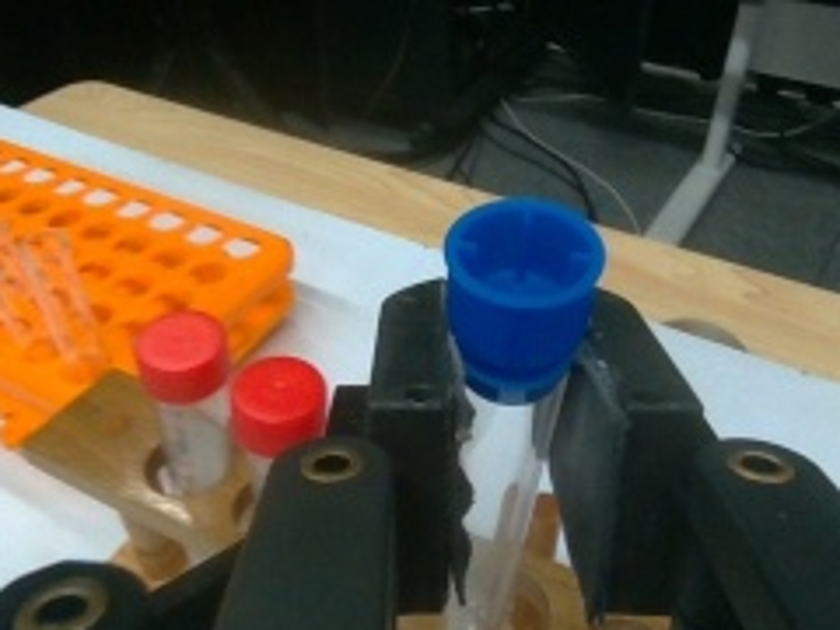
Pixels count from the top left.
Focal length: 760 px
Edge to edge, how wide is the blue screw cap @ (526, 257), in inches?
0.5 in
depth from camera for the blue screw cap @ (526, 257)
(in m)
0.070 m
